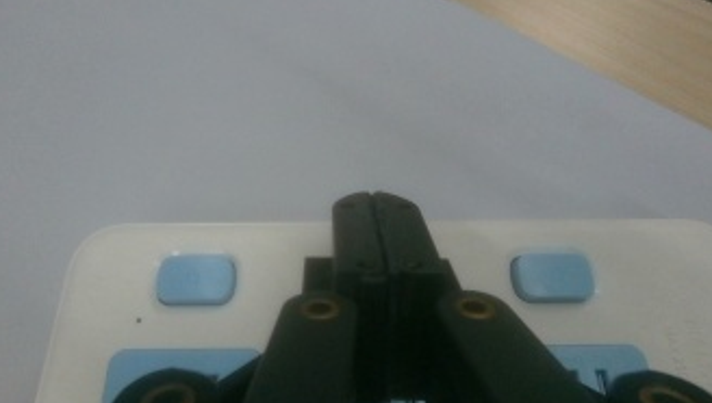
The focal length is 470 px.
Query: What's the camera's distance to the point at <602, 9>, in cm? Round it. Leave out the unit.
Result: 23
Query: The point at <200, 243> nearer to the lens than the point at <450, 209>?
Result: Yes
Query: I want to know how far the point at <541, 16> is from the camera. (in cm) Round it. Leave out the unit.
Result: 23
